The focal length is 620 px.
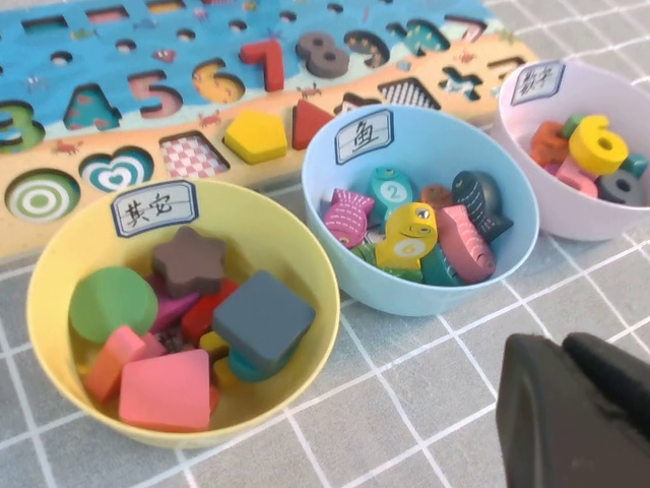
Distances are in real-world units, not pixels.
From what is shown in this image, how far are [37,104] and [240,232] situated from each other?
0.508ft

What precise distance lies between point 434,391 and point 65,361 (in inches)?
6.47

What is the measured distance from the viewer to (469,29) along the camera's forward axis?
1.614 feet

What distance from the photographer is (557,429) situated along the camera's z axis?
7.8 cm

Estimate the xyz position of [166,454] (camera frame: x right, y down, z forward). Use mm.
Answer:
(-67, 85, 259)

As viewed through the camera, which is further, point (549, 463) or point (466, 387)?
point (466, 387)

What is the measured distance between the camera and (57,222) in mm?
313

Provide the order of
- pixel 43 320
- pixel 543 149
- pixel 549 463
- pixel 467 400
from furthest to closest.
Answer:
pixel 543 149, pixel 467 400, pixel 43 320, pixel 549 463

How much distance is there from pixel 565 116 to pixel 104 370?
1.102ft

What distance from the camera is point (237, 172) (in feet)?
1.16

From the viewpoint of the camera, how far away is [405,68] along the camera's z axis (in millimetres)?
447

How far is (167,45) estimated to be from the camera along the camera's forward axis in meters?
0.41

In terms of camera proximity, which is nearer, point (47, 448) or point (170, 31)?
point (47, 448)

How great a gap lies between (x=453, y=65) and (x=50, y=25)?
27.8cm

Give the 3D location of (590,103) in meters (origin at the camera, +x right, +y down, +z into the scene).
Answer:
(0.176, -0.098, 0.417)

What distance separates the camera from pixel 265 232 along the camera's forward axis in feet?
0.96

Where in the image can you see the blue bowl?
[315, 203]

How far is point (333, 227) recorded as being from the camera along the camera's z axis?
0.32 meters
